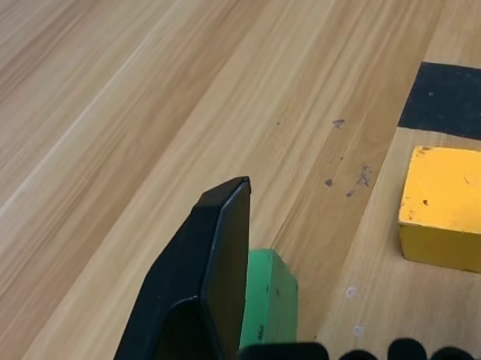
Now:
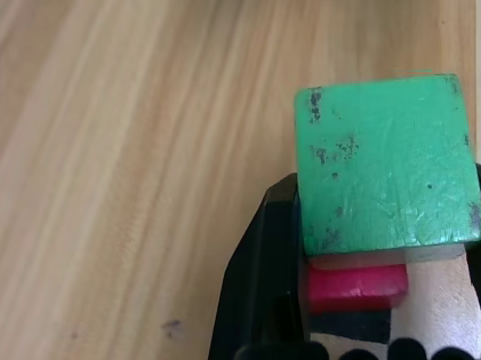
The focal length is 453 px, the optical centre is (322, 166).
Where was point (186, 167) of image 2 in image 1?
[357, 47]
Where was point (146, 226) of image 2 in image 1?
[328, 75]
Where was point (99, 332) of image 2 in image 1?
[293, 123]
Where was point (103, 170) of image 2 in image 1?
[303, 47]
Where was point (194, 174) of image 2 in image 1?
[362, 50]
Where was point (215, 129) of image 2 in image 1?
[378, 29]
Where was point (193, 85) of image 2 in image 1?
[366, 7]
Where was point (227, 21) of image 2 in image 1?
out of view
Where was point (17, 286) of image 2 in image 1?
[246, 99]
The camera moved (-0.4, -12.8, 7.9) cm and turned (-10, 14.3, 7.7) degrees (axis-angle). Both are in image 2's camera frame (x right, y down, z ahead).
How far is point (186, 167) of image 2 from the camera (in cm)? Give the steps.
In image 1: (357, 47)
Lens distortion: small
Without the rotation = (357, 47) rotated by (10, -14.3, -7.7) degrees = (218, -42)
Disparity in y = -42 - 167 = -209 px
Pixels from centre = -42 - 166 = -208 px
Depth = (focal length * move down - pixels from centre * move ahead) / disparity = (453 * (-12.8) - (-208) * 7.9) / (-209) = (-5798.4 - (-1643.2)) / (-209) = -4155.2 / (-209) = 19.9 cm
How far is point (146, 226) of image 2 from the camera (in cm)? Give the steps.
In image 1: (328, 75)
Lens distortion: small
Without the rotation = (328, 75) rotated by (10, -14.3, -7.7) degrees = (191, -8)
Disparity in y = -8 - 226 = -234 px
Pixels from centre = -8 - 166 = -174 px
Depth = (focal length * move down - pixels from centre * move ahead) / disparity = (453 * (-12.8) - (-174) * 7.9) / (-234) = (-5798.4 - (-1374.6)) / (-234) = -4423.8 / (-234) = 18.9 cm
